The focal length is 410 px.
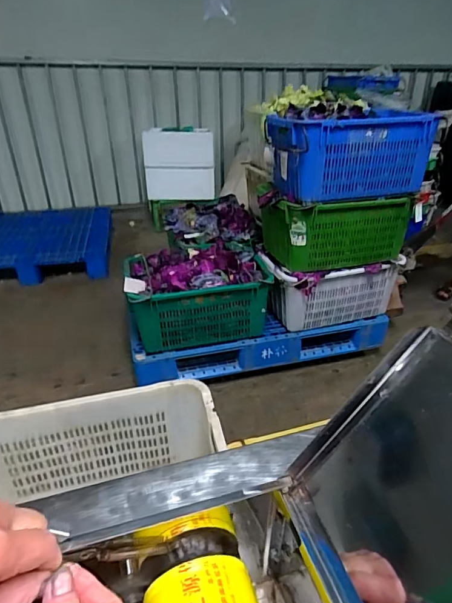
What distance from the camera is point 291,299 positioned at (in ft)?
5.623

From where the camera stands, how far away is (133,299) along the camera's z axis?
1.544 metres

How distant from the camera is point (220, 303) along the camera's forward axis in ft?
5.385

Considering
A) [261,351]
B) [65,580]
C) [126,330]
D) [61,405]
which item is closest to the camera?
[65,580]

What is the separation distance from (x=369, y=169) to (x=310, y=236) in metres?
0.336

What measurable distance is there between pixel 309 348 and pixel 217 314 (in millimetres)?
483

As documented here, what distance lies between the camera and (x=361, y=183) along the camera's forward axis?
5.259ft

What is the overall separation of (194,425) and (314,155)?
103.5cm

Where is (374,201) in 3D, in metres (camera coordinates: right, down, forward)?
(0.591, -0.396, 1.635)

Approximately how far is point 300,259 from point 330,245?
13.1 centimetres

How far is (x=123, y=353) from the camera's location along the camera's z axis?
201.5 cm

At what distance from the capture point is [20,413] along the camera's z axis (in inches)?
35.80

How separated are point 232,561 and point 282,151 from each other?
1.589 m

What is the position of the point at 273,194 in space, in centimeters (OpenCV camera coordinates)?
(19.0, -42.4, 164.9)

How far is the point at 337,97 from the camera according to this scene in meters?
1.895

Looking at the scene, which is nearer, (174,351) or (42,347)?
(174,351)

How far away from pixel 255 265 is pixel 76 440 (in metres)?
1.089

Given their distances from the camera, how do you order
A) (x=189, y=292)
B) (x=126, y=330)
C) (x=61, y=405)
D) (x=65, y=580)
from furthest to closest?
(x=126, y=330) > (x=189, y=292) > (x=61, y=405) > (x=65, y=580)

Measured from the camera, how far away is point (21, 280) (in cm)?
268.6

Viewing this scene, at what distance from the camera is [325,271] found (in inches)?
67.10

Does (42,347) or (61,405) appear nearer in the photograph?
(61,405)

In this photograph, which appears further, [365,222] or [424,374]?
[365,222]

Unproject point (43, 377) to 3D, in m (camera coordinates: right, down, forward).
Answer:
(-0.819, 0.341, 1.872)
